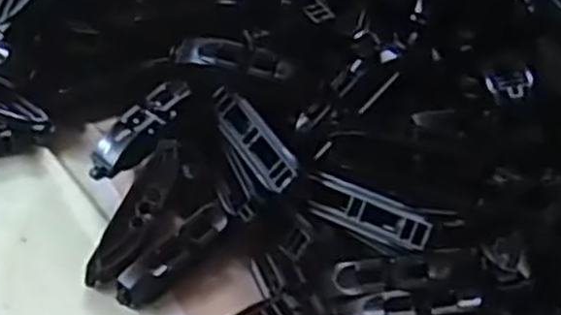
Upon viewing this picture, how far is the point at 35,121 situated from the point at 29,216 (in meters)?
0.05

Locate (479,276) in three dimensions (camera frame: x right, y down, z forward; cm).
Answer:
(8.6, 5.3, 35.1)

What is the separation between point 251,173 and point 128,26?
0.371ft

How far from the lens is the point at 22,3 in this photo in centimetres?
40.3

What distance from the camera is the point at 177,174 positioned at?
38.2cm

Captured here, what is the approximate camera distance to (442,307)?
1.132 ft

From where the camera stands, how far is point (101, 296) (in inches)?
13.76

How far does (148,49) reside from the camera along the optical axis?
16.26 inches

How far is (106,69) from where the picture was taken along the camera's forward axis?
411mm

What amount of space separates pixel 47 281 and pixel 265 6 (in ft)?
0.58

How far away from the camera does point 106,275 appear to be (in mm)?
347

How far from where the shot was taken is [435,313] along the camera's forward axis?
344 mm

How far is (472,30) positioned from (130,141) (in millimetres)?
188

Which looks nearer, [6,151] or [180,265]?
[180,265]

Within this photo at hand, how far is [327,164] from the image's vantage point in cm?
39.5

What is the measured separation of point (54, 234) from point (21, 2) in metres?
0.13

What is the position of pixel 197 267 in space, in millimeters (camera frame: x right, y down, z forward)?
(-41, 53, 369)

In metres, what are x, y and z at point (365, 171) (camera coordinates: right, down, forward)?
(0.041, 0.007, 0.394)

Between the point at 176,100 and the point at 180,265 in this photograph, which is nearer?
the point at 180,265

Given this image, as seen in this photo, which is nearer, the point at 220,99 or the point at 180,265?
the point at 180,265

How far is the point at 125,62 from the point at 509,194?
0.671 feet
